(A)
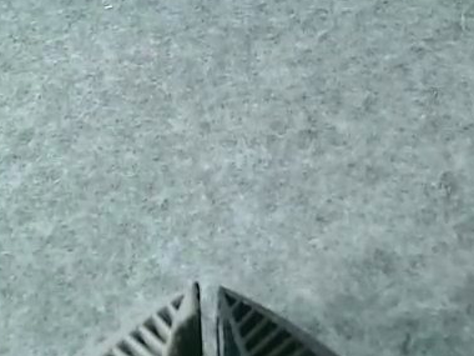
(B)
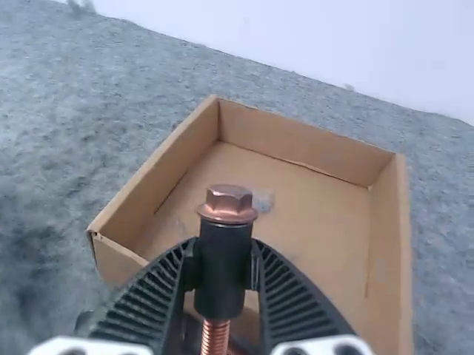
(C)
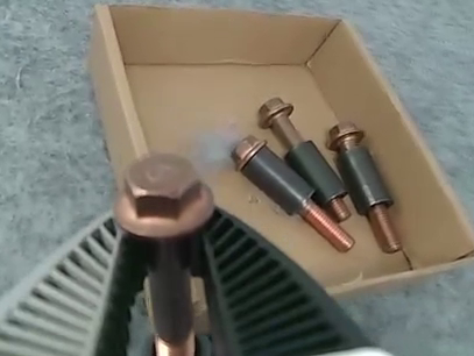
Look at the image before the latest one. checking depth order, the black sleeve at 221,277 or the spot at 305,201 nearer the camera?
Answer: the black sleeve at 221,277
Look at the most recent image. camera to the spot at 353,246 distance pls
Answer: about 0.315 meters
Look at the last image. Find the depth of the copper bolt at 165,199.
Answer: about 0.110 meters
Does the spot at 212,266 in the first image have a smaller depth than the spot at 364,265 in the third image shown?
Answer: yes
